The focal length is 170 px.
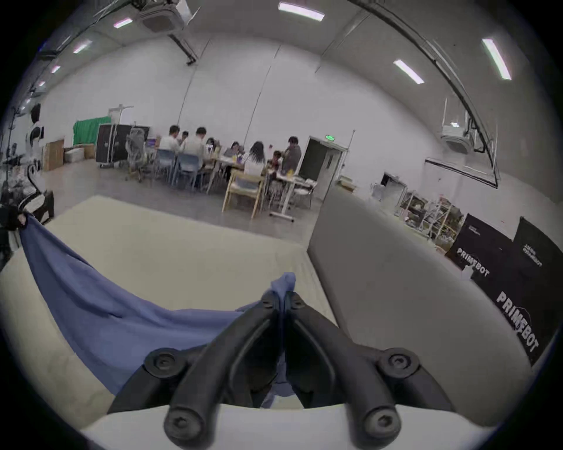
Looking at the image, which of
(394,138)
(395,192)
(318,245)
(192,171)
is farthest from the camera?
(395,192)

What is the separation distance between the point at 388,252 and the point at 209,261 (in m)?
0.821

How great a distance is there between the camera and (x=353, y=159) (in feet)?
19.052

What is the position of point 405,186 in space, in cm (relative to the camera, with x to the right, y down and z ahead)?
(619.3, -193.5, 668.1)

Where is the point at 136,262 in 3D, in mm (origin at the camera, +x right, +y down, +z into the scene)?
(-699, 177, 590)

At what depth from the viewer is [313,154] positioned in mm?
5965

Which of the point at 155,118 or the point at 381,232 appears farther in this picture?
the point at 155,118

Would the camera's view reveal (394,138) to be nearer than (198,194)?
No

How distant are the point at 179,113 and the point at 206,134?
1392 mm

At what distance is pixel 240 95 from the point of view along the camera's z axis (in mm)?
4314

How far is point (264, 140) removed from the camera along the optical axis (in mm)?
5120

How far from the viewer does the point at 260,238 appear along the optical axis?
1216 millimetres

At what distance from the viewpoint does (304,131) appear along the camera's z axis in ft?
16.930

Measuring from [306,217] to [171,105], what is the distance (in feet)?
19.537

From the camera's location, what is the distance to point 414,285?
1.270ft

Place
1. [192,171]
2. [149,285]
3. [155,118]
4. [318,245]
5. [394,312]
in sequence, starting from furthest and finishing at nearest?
[155,118] > [192,171] > [318,245] > [149,285] > [394,312]

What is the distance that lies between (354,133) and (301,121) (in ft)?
6.956

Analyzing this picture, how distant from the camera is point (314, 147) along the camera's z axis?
18.820 feet

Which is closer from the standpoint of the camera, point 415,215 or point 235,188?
point 235,188

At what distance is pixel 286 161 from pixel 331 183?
311.3 centimetres

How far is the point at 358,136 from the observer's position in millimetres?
5431

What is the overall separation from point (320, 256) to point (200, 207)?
7.366 feet

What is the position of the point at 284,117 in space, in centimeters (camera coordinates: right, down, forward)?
(10.6, -361.0, 486.8)
